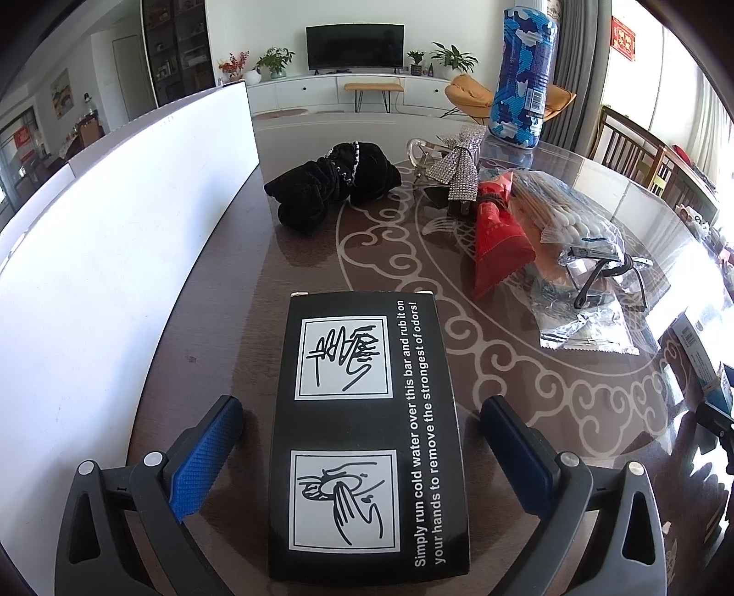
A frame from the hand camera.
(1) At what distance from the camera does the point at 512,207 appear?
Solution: 18 centimetres
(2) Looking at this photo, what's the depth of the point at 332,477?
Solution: 7 centimetres
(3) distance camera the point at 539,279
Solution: 14 centimetres
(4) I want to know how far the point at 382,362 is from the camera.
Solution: 10 centimetres
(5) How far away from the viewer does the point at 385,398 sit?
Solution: 9 centimetres
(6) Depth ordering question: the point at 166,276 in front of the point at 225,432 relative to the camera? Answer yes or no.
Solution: No
